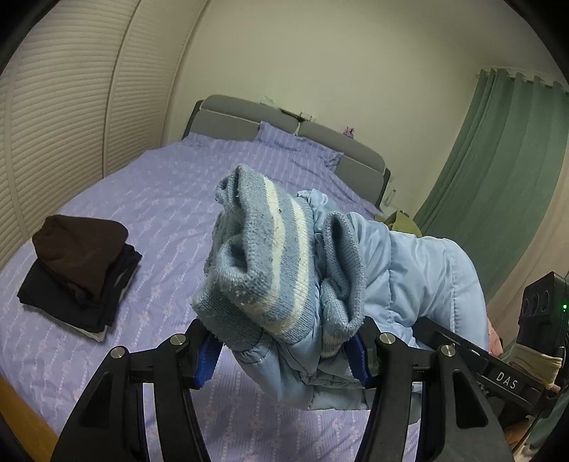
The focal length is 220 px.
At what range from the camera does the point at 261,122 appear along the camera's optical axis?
1.593 metres

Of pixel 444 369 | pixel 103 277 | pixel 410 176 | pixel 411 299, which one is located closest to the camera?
pixel 444 369

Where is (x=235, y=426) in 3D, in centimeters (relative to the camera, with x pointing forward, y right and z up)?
(30.6, -9.0, -35.6)

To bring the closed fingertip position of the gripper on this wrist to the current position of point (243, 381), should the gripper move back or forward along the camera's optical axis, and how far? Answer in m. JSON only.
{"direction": "forward", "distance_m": 0.259}

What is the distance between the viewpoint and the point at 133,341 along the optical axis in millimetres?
355

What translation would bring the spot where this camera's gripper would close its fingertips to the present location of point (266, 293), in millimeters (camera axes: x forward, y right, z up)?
(-64, -4, 19)

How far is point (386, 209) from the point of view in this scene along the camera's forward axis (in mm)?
2102

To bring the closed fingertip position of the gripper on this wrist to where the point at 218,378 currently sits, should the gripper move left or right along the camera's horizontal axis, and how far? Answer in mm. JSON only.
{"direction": "left", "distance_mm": 129}

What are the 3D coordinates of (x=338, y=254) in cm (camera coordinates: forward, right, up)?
(8.6, 2.3, -0.5)

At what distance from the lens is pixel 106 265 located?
330 millimetres

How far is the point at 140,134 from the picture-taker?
1.492 metres

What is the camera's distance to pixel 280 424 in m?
0.329

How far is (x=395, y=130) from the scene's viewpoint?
1749 millimetres

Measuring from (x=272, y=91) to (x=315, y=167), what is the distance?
958mm

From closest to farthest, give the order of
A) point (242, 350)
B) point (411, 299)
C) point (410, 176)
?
point (242, 350), point (411, 299), point (410, 176)

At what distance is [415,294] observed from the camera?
0.433ft

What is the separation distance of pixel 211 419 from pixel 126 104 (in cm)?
193.4

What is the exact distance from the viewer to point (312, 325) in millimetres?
82

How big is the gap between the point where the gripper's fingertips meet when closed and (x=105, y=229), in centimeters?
45.0

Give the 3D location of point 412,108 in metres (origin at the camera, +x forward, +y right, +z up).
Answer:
(1.593, 1.312, 1.348)

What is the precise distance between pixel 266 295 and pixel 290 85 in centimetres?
216.1

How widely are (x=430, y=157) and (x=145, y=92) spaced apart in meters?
2.829

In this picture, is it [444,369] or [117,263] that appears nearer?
[444,369]

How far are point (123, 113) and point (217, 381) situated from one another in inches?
72.86

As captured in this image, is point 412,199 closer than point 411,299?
No

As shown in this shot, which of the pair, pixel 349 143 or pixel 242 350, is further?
pixel 349 143

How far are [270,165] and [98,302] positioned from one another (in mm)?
1257
